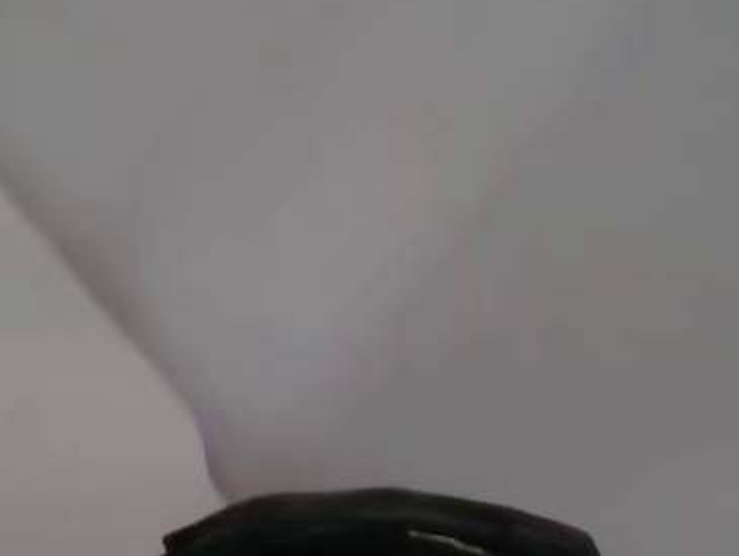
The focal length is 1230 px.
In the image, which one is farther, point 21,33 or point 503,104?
point 21,33

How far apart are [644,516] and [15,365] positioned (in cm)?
26.7

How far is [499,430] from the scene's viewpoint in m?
0.499

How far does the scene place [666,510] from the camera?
0.458m

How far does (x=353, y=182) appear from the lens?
54.9 cm

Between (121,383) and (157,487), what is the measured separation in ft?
0.244

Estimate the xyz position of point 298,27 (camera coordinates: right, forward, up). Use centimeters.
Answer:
(-3.4, 57.4, 11.8)

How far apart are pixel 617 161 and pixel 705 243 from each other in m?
0.048

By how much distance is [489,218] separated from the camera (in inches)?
19.98

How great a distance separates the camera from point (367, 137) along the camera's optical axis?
0.547 metres

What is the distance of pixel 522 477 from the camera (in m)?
0.492

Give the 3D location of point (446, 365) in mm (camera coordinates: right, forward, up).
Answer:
(32, 515, -36)

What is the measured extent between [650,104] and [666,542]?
0.164 m

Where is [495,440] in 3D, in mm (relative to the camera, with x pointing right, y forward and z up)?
(51, 499, -65)

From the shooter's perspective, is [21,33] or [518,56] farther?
[21,33]

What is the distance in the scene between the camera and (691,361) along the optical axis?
17.93 inches

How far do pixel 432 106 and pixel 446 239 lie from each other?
0.059 m

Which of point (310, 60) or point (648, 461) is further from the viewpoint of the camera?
point (310, 60)

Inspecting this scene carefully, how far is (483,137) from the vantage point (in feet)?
1.679

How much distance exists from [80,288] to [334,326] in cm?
15.8

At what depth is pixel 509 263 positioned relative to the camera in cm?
50.1
